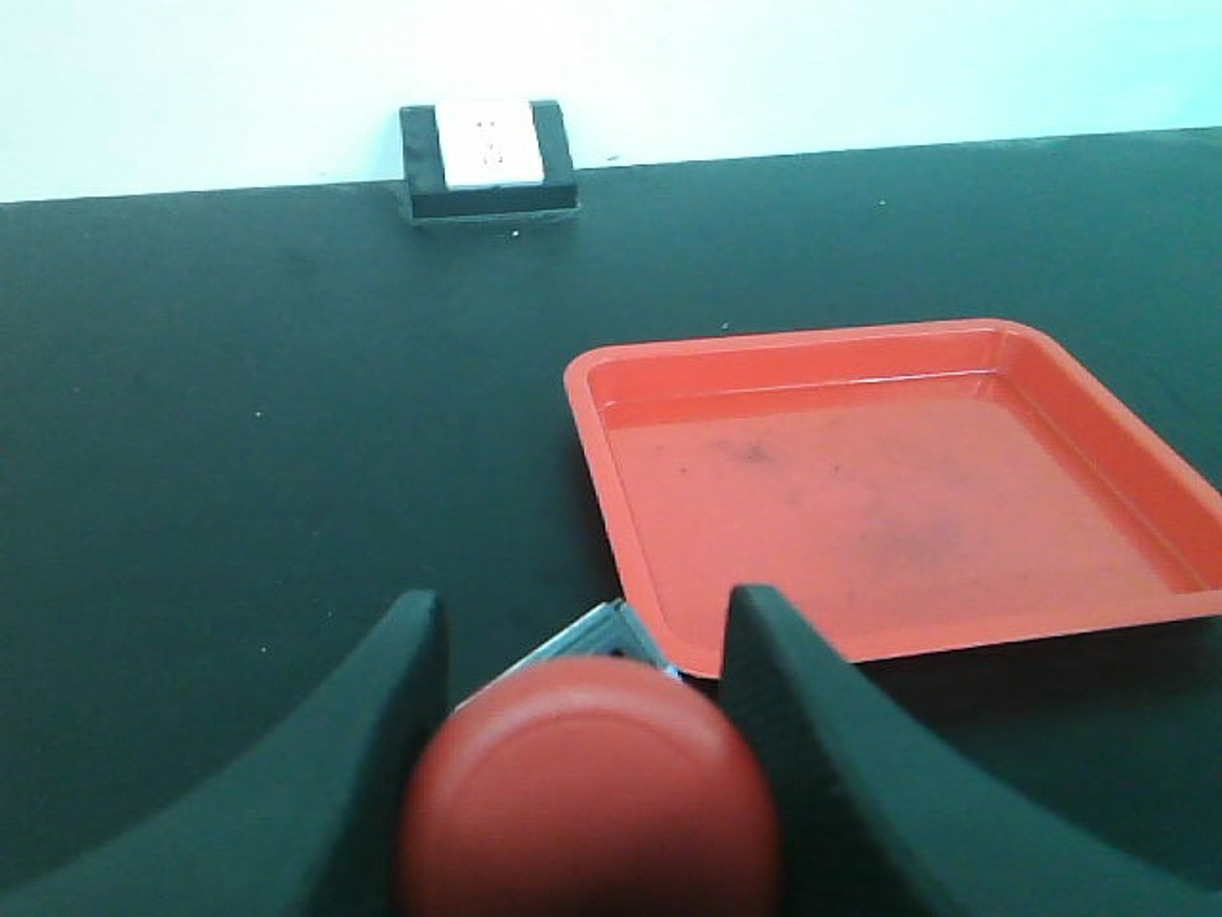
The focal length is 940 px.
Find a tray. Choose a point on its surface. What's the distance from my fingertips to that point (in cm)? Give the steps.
Where the fingertips would meet: at (594, 654), depth ≈ 12.0 cm
Tray: at (940, 486), depth ≈ 55.3 cm
Ahead = object depth − fingertip depth = 55.3 − 12.0 = 43.3 cm
Right of the fingertips ≈ 20.2 cm
Down from the fingertips ≈ 0.9 cm
Distance = √(ahead² + right² + down²) = √(43.3² + 20.2² + 0.9²) = 47.8 cm
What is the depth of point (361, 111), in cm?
84.3
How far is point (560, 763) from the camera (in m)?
0.09
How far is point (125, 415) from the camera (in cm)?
58.6
